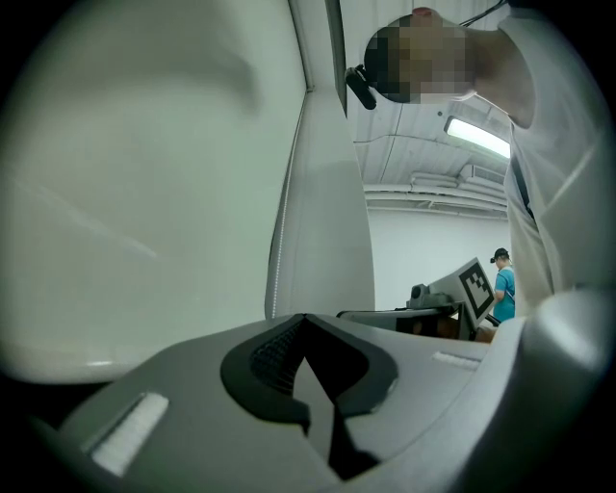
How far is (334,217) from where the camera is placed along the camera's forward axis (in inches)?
13.08

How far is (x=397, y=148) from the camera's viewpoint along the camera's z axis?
1.33 meters

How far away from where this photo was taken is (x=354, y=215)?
1.060ft

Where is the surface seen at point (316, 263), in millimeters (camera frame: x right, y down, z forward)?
(23, 40, 302)

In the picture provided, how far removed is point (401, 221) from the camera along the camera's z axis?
1.88 meters

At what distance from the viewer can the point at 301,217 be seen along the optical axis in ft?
1.15

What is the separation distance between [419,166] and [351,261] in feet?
6.85

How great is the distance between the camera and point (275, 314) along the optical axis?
0.28 meters

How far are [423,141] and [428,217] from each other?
1.15m

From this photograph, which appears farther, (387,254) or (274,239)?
(387,254)

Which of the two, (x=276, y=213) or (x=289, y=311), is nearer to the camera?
(x=289, y=311)

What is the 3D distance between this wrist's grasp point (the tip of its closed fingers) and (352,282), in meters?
0.18

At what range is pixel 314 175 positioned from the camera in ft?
1.30

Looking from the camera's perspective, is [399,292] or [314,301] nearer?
[314,301]

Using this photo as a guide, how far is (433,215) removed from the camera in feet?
5.91

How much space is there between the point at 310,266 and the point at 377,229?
1917 mm

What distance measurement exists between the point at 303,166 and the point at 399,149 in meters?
1.67

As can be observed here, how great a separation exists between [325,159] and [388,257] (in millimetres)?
1770

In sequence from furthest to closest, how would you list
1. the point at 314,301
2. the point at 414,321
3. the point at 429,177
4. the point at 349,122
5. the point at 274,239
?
the point at 429,177 → the point at 349,122 → the point at 274,239 → the point at 314,301 → the point at 414,321

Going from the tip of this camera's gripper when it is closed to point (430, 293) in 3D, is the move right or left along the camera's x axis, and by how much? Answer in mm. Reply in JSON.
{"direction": "right", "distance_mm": 152}

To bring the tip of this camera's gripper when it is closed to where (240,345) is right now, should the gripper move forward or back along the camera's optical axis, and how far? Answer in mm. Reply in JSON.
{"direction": "back", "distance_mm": 49}

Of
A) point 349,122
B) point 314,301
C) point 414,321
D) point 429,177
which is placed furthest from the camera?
point 429,177

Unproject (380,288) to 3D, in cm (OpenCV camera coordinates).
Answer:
(95.7, 55.8, 168.3)

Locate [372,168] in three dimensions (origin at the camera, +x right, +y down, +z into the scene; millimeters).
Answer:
(890, -996, 1686)

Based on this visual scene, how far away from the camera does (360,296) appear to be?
0.26m

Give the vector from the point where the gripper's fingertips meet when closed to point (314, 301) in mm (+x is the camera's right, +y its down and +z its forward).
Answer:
(10, 59, 164)

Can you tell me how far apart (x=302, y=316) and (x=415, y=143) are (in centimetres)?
204.1
